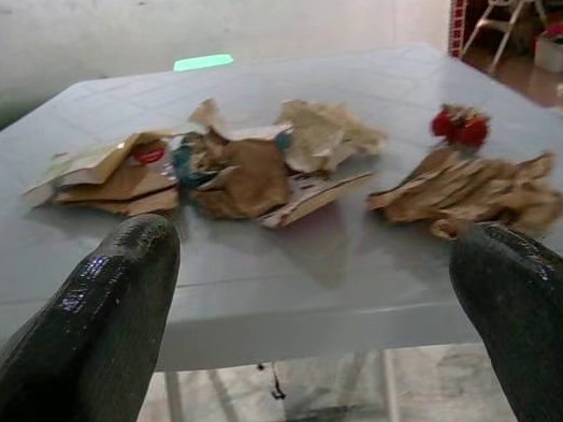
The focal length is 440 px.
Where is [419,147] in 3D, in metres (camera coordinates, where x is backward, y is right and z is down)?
(-0.439, 0.140, -0.065)

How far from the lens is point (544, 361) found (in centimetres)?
7.1

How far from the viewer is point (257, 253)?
1.024ft

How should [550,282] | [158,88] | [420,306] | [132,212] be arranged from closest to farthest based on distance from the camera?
1. [550,282]
2. [420,306]
3. [132,212]
4. [158,88]

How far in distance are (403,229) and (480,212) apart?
0.176 feet

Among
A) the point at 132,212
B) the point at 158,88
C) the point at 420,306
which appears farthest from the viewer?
the point at 158,88

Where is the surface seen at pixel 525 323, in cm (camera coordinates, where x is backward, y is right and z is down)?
(-7.6, 4.3, 2.0)

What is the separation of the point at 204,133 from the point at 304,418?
2.570 ft

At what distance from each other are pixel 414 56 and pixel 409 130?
42.5 centimetres

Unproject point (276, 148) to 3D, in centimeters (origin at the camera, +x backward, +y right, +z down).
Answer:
(-37.5, -0.4, -5.4)

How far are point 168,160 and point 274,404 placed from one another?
76.5cm

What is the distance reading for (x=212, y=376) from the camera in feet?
3.652

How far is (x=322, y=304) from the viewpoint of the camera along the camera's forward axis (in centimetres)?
26.1

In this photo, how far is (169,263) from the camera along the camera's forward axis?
0.092 m

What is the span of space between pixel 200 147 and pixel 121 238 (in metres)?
0.325

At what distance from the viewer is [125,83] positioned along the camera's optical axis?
2.976 feet

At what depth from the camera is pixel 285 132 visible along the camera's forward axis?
418 millimetres

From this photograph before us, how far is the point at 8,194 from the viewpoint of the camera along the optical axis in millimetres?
454

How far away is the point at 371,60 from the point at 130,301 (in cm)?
86.2

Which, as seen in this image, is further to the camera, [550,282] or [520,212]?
[520,212]

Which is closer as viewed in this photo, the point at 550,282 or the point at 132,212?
the point at 550,282

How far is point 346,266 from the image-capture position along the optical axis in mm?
288

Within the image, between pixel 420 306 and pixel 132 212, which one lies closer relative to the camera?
pixel 420 306
